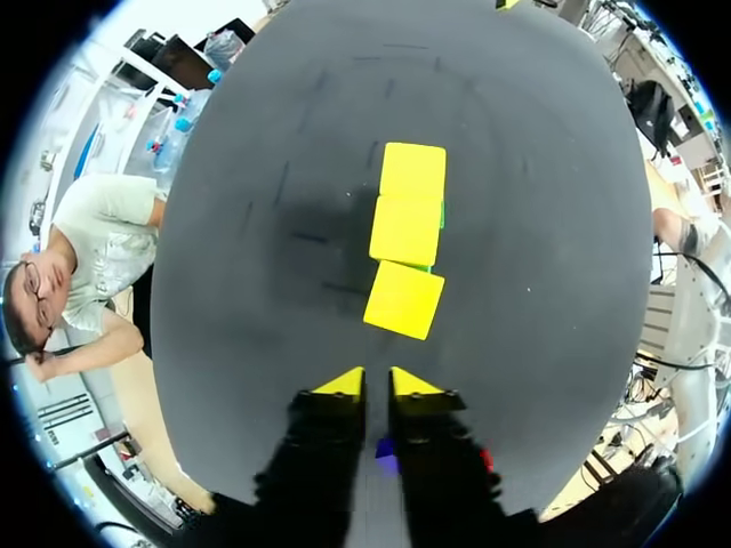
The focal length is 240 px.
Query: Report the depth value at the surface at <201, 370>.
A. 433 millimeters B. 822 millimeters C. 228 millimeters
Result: C
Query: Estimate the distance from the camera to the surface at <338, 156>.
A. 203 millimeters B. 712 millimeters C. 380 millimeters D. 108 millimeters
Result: A
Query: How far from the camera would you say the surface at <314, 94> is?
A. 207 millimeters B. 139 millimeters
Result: A
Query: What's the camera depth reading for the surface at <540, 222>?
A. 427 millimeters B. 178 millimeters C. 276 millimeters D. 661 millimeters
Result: B
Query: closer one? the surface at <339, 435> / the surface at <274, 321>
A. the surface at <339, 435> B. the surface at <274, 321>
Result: A
